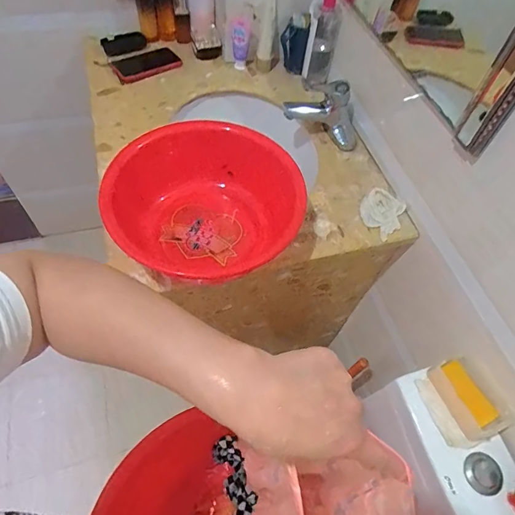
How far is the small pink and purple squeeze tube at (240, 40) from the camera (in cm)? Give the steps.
Endpoints: (241, 17), (241, 70)
Physical size ≈ 13.8 cm
Apparent size = 70 - 17 = 53 px
Focal length ≈ 390 px
Distance from the camera = focal length × physical size / apparent size = 390 × 13.8 / 53 = 101.5 cm
